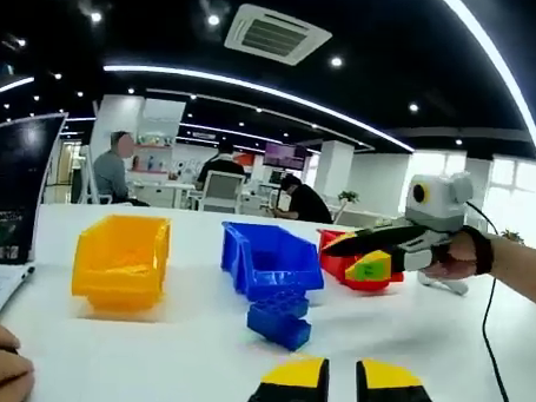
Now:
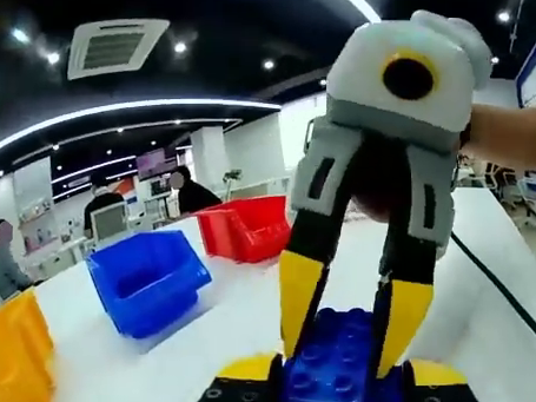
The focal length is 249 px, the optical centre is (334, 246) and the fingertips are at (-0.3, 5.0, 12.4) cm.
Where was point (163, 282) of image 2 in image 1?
[288, 274]
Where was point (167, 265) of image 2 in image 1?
[292, 262]
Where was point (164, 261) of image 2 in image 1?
[289, 257]
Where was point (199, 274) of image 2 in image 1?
[317, 282]
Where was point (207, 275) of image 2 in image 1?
[322, 285]
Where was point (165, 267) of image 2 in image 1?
[288, 261]
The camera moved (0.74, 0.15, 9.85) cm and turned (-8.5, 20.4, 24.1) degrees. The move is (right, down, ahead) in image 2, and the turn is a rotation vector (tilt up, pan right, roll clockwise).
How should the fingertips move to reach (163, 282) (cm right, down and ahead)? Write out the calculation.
Same point in image 1: (288, 274)
Lens distortion: too large to triangulate
Depth by eye ≈ 19.0 cm
Right of the camera ≈ -15.9 cm
Down from the camera ≈ 3.3 cm
From the fingertips = (right, down, depth) - fingertips = (-15.9, 3.3, 19.0) - (-0.3, 5.0, 12.4) = (-15.6, -1.7, 6.6) cm
Between the fingers? no
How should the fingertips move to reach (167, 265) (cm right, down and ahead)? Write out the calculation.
Same point in image 1: (292, 262)
Lens distortion: too large to triangulate
Depth by eye ≈ 26.6 cm
Right of the camera ≈ -21.3 cm
Down from the camera ≈ 2.5 cm
From the fingertips = (right, down, depth) - fingertips = (-21.3, 2.5, 26.6) - (-0.3, 5.0, 12.4) = (-21.0, -2.5, 14.2) cm
Between the fingers? no
